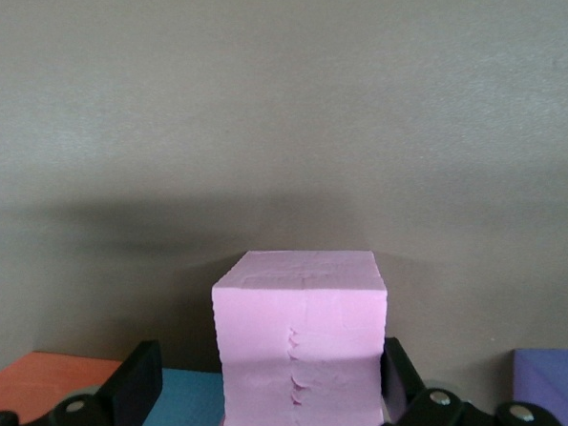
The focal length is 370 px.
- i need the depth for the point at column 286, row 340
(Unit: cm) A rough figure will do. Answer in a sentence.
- Along the camera's viewing axis, the point at column 286, row 340 is 14 cm out.
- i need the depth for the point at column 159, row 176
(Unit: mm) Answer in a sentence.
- The camera is separated from the point at column 159, row 176 by 193 mm.
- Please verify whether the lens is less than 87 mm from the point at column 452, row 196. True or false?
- false
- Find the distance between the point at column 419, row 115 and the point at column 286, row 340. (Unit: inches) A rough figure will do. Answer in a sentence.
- The vector from the point at column 419, row 115 to the point at column 286, row 340 has a length of 5 in.
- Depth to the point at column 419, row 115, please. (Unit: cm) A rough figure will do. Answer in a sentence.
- Along the camera's viewing axis, the point at column 419, row 115 is 17 cm out.
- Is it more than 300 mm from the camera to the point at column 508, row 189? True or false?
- false
